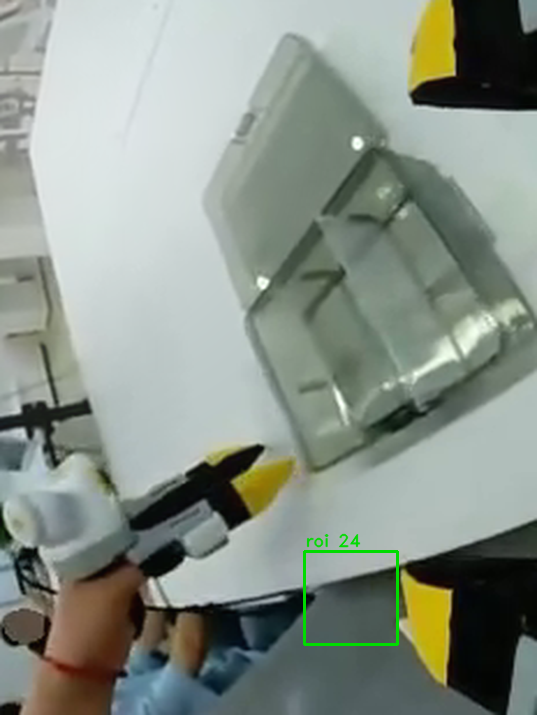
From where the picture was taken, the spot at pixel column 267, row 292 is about 12 in away.
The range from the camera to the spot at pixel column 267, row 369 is 13 in.
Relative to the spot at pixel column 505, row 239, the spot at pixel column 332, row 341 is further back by 5 in.
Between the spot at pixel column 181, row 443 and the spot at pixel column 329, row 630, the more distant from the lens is the spot at pixel column 181, row 443.
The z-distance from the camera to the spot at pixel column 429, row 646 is 5 in.
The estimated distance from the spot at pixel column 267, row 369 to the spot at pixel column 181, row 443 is 11 in.
